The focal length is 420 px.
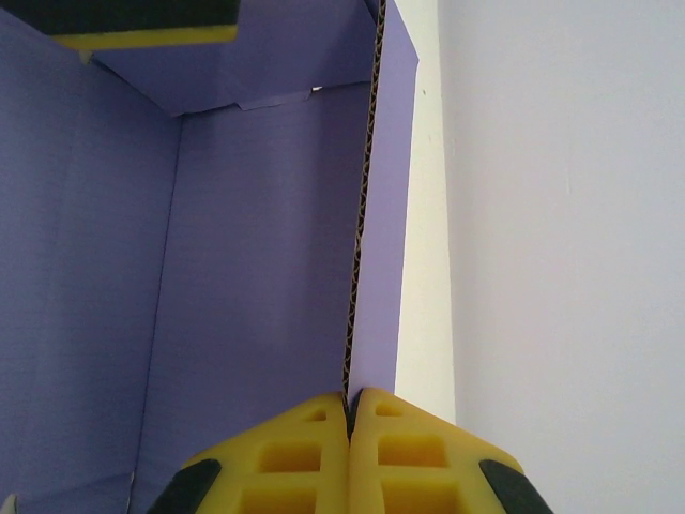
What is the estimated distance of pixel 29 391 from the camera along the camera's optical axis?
137mm

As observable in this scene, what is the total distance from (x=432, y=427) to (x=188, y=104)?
157 millimetres

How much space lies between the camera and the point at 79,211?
0.148 m

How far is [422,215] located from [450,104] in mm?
139

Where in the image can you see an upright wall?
(387,214)

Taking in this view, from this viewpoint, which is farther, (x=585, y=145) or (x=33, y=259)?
(x=585, y=145)

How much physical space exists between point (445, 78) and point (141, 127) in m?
0.358

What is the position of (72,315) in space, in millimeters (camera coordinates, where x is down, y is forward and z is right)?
(21, 147, -97)

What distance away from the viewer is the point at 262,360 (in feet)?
0.492

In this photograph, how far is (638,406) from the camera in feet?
1.260

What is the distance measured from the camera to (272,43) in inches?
5.26

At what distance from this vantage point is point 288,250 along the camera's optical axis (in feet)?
0.499

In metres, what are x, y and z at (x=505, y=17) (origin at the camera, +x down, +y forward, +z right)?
(-0.232, 0.403, 0.157)

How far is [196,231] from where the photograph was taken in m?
0.170

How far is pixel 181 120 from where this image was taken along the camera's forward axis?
0.184 m

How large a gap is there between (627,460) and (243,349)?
0.422m

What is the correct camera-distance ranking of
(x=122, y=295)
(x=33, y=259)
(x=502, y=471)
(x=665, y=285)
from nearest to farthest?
(x=502, y=471) → (x=33, y=259) → (x=122, y=295) → (x=665, y=285)

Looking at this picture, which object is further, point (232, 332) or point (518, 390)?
point (518, 390)
